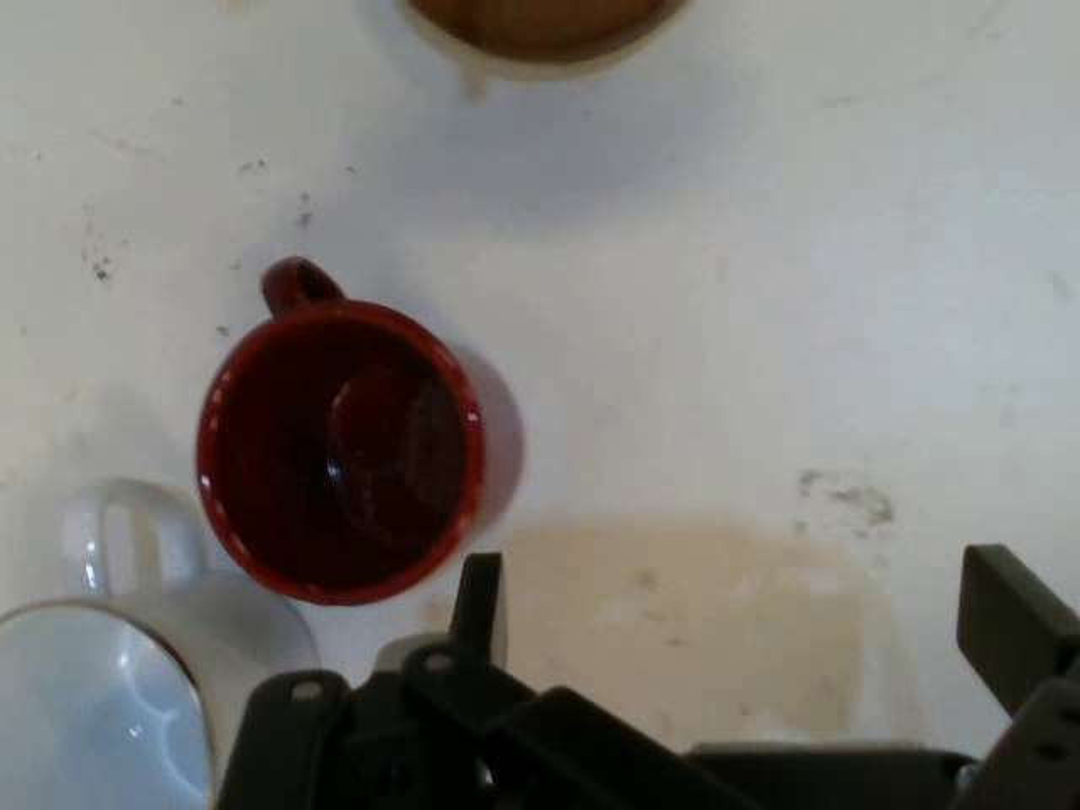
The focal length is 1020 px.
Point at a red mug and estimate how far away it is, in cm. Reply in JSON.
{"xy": [340, 456], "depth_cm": 42.5}
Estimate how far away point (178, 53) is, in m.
0.443
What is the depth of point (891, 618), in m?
0.380
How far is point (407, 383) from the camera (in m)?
0.418
